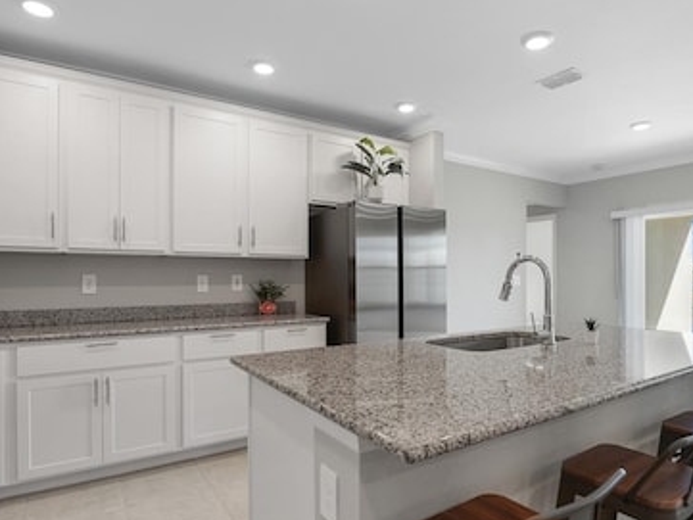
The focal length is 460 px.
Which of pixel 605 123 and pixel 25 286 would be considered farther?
pixel 605 123

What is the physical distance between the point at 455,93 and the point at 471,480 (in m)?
2.90

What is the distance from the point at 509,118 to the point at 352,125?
4.50ft

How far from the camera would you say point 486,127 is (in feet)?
13.9

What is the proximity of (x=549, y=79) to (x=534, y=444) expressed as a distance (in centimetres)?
265

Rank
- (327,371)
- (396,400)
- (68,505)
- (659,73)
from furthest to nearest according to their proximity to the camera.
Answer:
(659,73) > (68,505) > (327,371) > (396,400)

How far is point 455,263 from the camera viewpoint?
5.08 meters

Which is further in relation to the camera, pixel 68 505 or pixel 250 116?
pixel 250 116

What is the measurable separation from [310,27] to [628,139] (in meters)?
3.55

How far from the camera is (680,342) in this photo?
2059 mm

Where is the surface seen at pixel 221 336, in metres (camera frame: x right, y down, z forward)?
(-0.83, 0.52, 3.13)

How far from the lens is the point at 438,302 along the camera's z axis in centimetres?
393

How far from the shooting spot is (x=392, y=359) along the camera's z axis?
5.70 ft

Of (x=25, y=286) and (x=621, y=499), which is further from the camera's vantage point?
(x=25, y=286)

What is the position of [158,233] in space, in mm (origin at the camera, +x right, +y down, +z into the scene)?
(-1266, -172, 3221)

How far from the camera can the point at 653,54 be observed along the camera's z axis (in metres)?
2.82

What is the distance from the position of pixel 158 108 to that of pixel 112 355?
1.65 m

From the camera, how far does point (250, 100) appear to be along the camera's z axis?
12.2ft

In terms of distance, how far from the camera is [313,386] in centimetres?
132

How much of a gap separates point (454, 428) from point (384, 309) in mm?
2602

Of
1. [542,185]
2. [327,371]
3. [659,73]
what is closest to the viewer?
[327,371]

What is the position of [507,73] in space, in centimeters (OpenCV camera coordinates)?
(110, -125, 314)

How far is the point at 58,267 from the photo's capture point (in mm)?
3204
